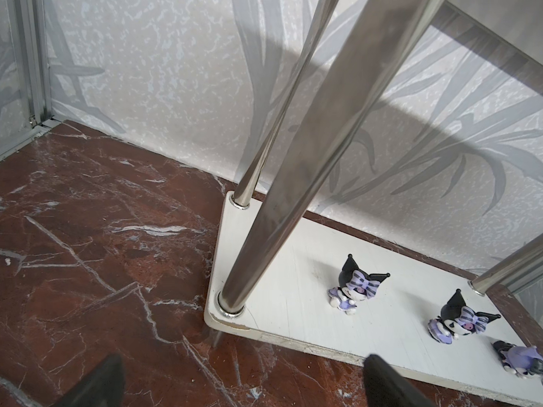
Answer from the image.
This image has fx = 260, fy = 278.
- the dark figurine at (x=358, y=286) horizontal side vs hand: right
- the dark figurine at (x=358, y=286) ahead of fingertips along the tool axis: 0.150 m
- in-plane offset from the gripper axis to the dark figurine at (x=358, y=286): 0.120 m to the right, 0.087 m down
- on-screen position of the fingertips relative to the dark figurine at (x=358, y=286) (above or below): below
